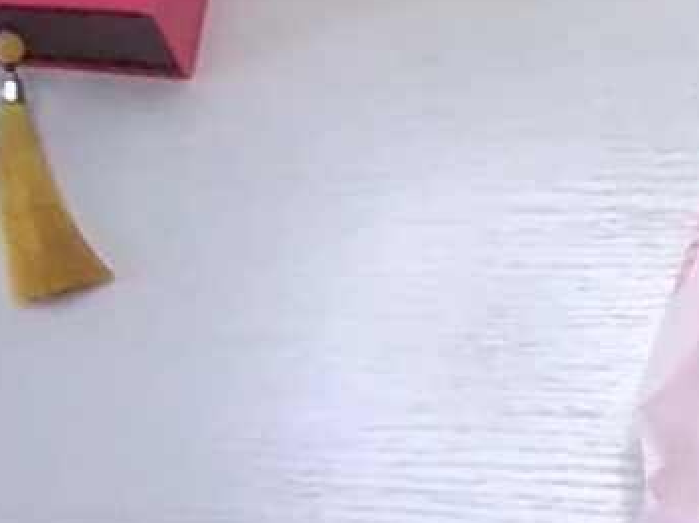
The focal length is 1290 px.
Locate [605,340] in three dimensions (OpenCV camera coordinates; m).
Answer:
(0.081, 0.025, 0.402)

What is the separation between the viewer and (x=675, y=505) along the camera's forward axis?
335 millimetres

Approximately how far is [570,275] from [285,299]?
9.5 cm

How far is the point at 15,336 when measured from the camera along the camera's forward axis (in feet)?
1.424

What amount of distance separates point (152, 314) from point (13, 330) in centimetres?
4.3

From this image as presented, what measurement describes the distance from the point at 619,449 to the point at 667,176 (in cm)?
9.3

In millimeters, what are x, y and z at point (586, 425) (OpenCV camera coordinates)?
(74, 51, 395)

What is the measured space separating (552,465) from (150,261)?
15.0 centimetres

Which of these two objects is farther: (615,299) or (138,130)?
(138,130)

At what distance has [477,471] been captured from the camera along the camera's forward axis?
398mm

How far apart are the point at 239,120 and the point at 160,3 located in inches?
1.84

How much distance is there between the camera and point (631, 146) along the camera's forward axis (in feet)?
1.397

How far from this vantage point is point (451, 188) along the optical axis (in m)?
0.433

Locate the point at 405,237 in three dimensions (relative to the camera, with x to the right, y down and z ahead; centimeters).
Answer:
(1.9, -0.8, 43.1)

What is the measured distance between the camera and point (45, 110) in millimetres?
448

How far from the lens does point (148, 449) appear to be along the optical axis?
0.420 m

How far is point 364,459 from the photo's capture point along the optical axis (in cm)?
40.7

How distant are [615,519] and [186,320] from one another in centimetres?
15.4

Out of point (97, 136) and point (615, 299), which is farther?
point (97, 136)

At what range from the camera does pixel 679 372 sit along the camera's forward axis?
0.353m
